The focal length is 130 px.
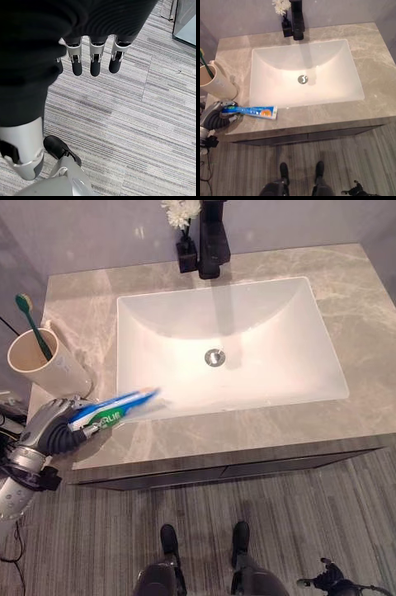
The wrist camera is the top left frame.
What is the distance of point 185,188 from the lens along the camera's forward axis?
54.6cm

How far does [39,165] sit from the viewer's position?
0.338 ft

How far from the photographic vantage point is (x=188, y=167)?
577 mm

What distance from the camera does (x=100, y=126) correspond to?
55.8 cm

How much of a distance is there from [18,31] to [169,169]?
69.5 centimetres

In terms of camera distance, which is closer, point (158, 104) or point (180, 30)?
point (158, 104)

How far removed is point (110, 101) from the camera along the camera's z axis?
60.3 centimetres

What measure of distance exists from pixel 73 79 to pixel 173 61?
0.551 m

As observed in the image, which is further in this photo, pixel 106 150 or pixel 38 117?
pixel 106 150

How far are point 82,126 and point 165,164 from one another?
38.6 cm

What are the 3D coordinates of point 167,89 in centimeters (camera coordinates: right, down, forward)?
(34.8, -4.1, 68.3)

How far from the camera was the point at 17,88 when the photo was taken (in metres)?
0.047

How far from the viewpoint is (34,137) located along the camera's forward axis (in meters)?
0.066

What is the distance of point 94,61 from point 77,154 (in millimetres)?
437

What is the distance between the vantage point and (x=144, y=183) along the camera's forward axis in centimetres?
52.1

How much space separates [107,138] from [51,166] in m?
0.248

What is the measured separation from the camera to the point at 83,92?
592 mm

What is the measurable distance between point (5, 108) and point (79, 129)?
0.506 metres

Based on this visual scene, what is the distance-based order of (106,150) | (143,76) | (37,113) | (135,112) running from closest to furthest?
(37,113) < (106,150) < (135,112) < (143,76)

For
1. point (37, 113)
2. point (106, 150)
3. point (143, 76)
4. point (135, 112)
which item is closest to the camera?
point (37, 113)

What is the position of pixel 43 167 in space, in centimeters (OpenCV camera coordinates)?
(-20.6, 26.5, 46.3)

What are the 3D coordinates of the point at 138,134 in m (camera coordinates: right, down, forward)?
(0.177, 0.162, 0.581)

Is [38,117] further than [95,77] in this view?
No
